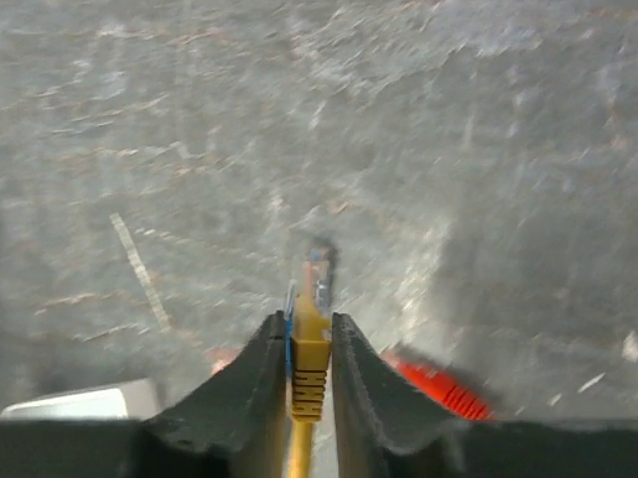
Of the two, the spot at [491, 279] and the spot at [185, 218], which is closest to the camera? spot at [491, 279]
What's the depth of the spot at [403, 128] in this frame? Give it in centimetres. Digits only. 20.4
In terms of distance to the camera, which is greater: the spot at [1, 193] or the spot at [525, 320]? spot at [1, 193]
Compute the norm of the vector from the spot at [250, 456] to the spot at [36, 232]. Give it in centimetres. Digits only. 30.0
